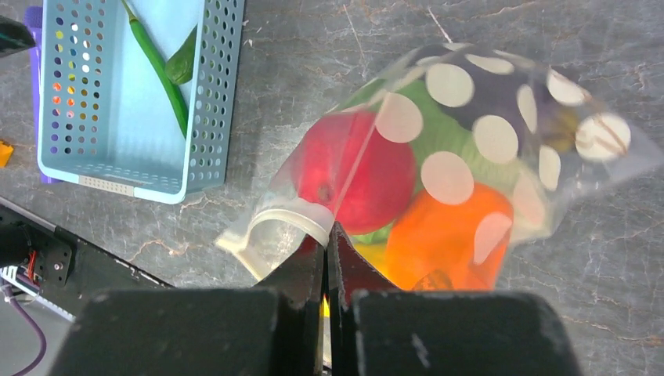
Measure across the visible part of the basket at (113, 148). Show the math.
True span ≈ 21.8 cm
Opposite edges: (42, 94), (232, 102)
Span in the image = sqrt((232 - 42)^2 + (102 - 94)^2) = 190 px
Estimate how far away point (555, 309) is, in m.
0.328
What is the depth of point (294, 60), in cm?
38.5
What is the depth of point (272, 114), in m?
0.397
